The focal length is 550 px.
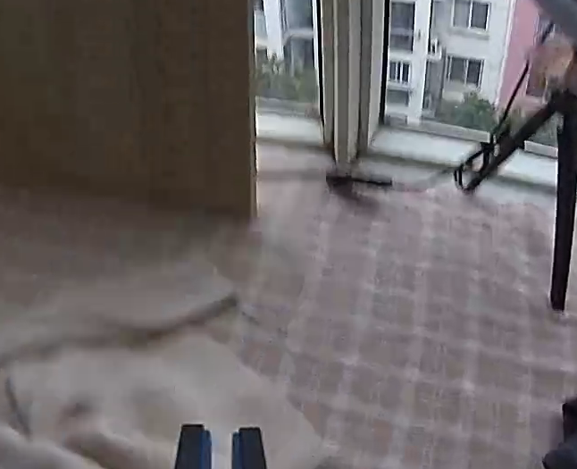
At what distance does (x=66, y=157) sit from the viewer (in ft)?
1.81

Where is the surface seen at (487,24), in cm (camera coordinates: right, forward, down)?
(20.5, 50.6, -21.5)

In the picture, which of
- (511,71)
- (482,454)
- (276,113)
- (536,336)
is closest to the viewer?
(482,454)

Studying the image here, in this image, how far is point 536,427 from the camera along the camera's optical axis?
14.21 inches

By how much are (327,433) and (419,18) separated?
40.9cm

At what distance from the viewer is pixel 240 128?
48.6 centimetres

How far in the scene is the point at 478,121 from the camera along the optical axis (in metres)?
0.58

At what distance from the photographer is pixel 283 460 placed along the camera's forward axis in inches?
13.88

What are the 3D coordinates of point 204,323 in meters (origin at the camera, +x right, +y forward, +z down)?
(-0.069, 0.443, 0.073)

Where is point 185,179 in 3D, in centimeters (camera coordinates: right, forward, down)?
(-9.9, 52.8, -5.5)

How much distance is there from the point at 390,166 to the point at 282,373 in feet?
0.92

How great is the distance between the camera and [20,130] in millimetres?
548

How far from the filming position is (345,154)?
1.933ft

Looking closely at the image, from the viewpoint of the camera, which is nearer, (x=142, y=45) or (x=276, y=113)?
(x=142, y=45)

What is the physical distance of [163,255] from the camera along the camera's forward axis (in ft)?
1.65

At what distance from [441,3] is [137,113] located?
0.32 meters

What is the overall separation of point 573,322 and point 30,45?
570 mm

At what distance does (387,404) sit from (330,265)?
0.472 ft

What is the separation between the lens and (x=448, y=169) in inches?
22.68

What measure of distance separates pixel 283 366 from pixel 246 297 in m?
0.08

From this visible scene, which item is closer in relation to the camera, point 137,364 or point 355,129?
point 137,364

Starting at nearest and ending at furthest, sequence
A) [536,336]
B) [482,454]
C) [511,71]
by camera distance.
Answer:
1. [482,454]
2. [536,336]
3. [511,71]
